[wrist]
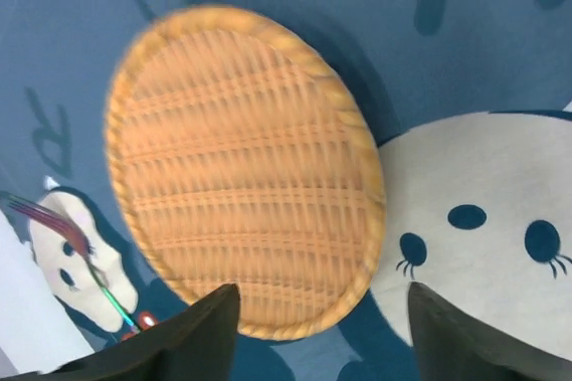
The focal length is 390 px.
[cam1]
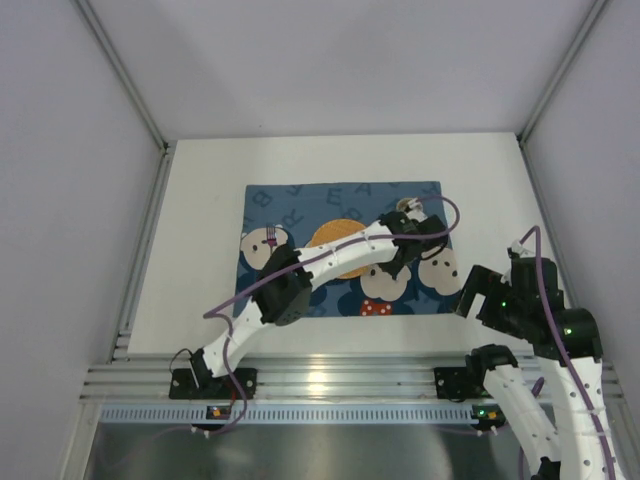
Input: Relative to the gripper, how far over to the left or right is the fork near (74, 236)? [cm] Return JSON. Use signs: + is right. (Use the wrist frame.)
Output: {"right_cm": -21}
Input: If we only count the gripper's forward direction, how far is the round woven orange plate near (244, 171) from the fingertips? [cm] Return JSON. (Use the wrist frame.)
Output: {"answer_cm": 9}
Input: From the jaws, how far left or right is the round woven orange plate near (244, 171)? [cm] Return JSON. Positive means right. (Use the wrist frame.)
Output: {"right_cm": -4}
